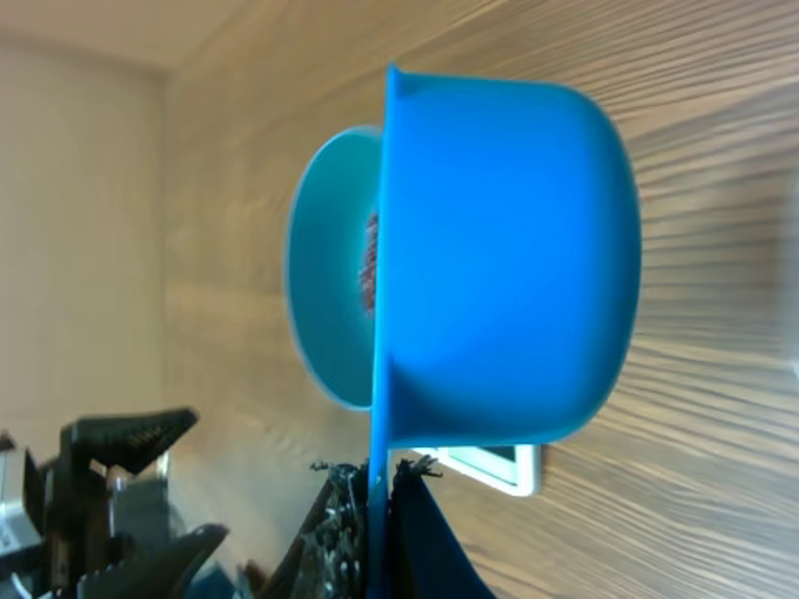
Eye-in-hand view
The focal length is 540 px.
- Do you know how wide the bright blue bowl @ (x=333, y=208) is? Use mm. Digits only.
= 56
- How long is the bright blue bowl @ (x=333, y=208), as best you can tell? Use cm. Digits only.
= 16.3
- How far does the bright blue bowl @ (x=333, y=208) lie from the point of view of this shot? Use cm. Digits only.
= 38.6
